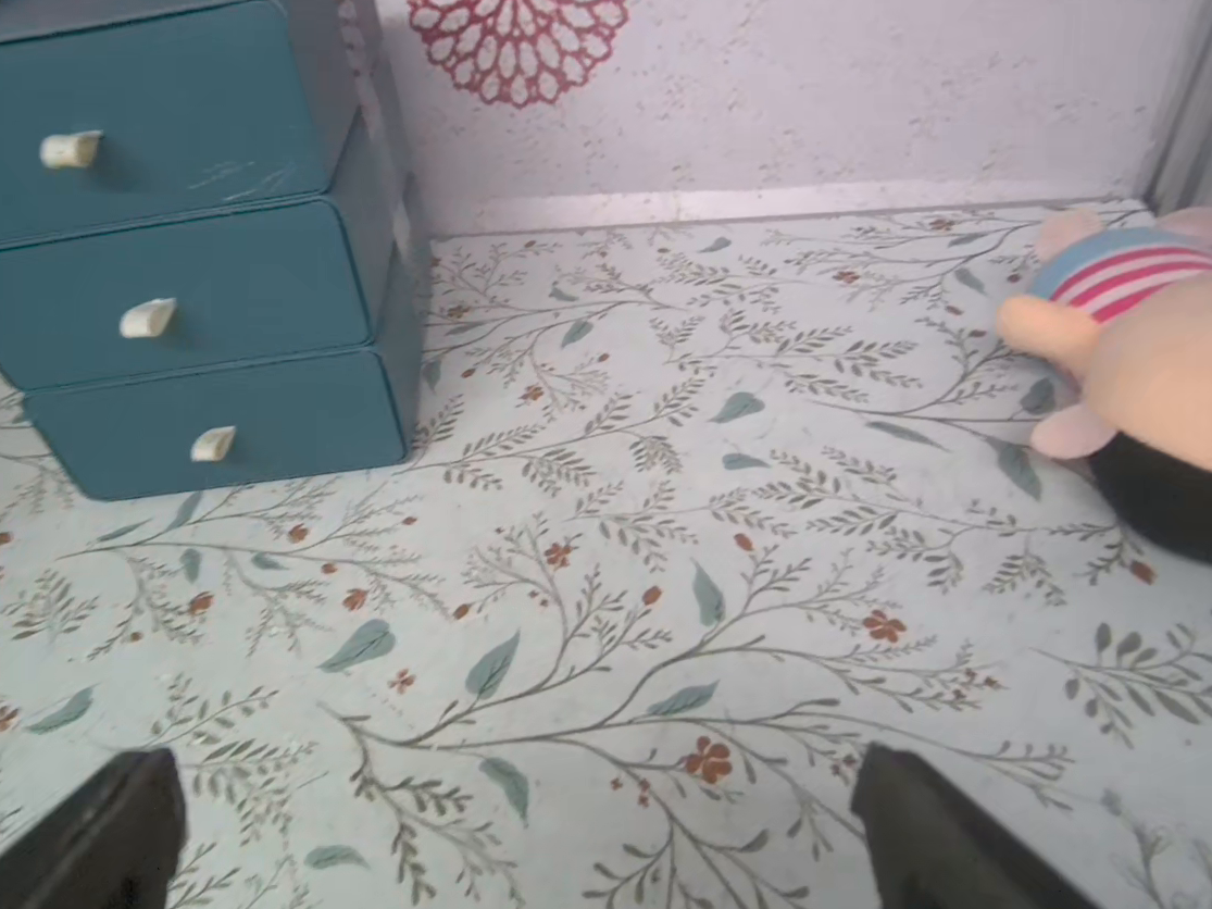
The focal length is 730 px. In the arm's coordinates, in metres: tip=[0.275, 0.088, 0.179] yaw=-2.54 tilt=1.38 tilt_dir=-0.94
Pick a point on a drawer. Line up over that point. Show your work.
Drawer: pixel (210, 120)
Spot straight below the gripper: below the picture
Offset right in the picture ≈ -0.122 m
Offset up in the picture ≈ 0.240 m
Picture right, in the arm's axes = (cos(yaw), sin(yaw)) = (cos(-2.54), sin(-2.54)) = (-0.824, -0.566)
Picture up, in the arm's axes = (-sin(yaw), cos(yaw)) = (0.566, -0.824)
Move = offset right · picture right + offset up · picture up = -0.122 · (-0.824, -0.566) + 0.240 · (0.566, -0.824) = (0.236, -0.129) m
Goal = tip + move = (0.275, 0.088) + (0.236, -0.129) = (0.511, -0.041) m
Distance to move = √(0.236² + (-0.129)²) = 0.269 m
Lined up before moving (within 0.02 m)? 0.269 ≥ 0.02, so no
